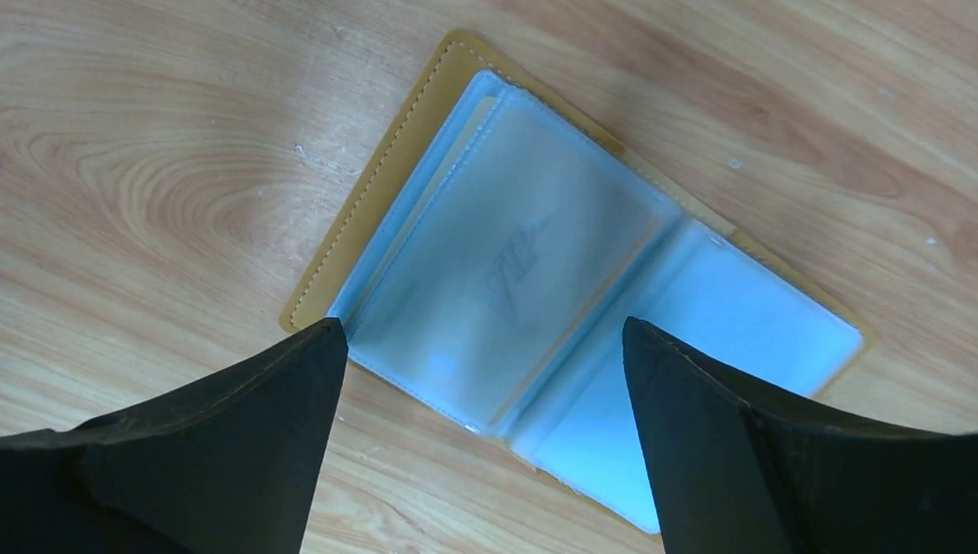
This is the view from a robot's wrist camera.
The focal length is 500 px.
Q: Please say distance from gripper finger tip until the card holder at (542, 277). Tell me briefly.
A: 2.9 cm from the fingertips.
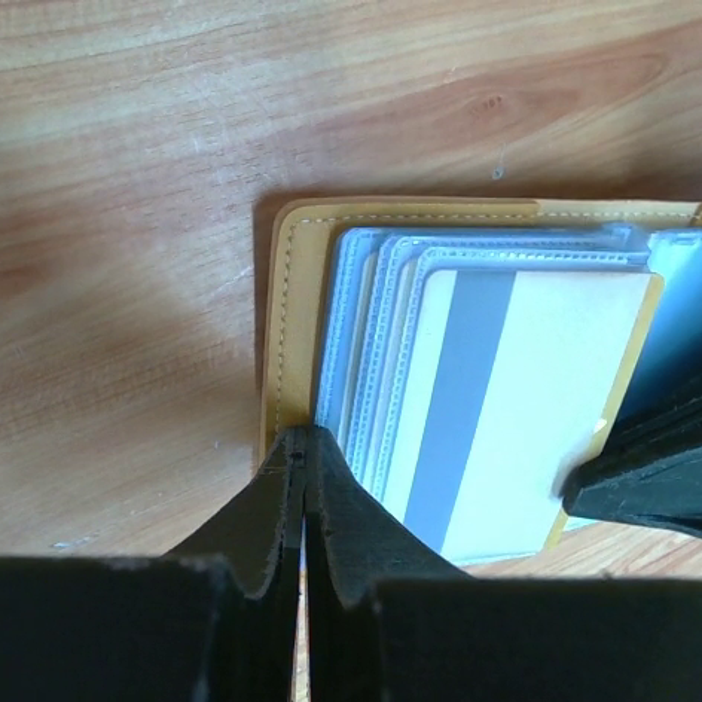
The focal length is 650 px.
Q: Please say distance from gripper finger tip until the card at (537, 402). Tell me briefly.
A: 5.4 cm from the fingertips.
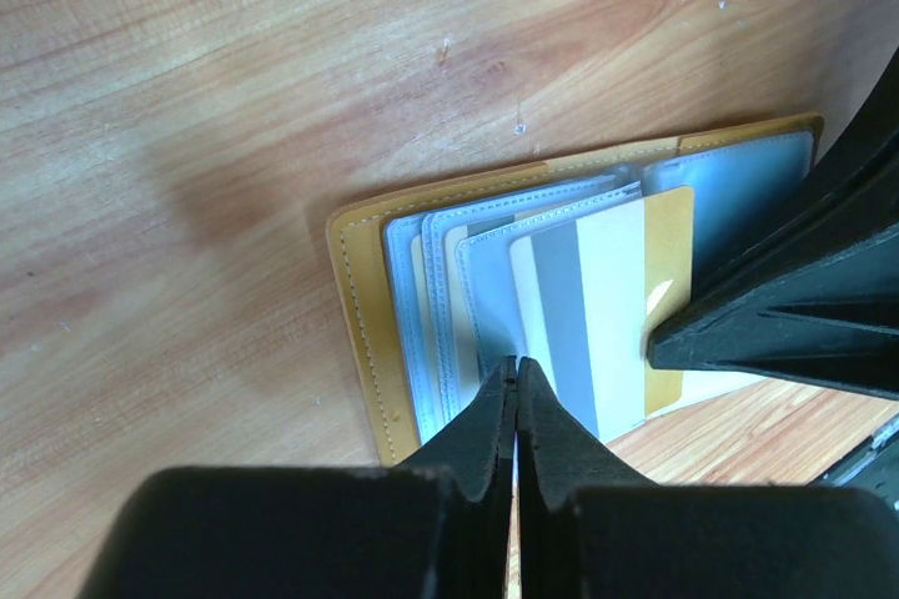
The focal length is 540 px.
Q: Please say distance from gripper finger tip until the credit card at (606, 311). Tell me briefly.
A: 3.1 cm from the fingertips.
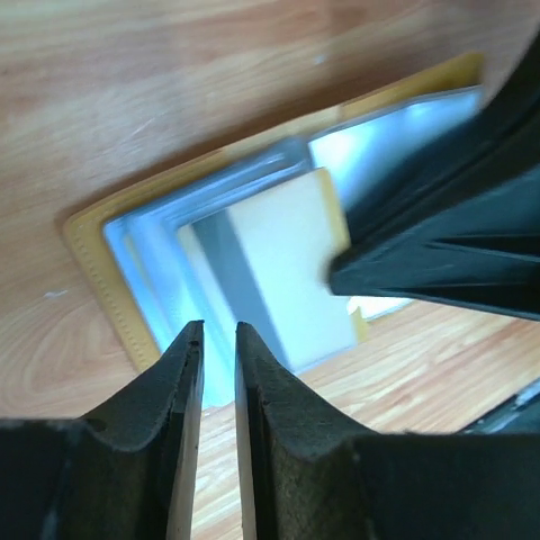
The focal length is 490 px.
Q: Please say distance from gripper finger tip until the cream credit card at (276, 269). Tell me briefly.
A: 3.9 cm from the fingertips.
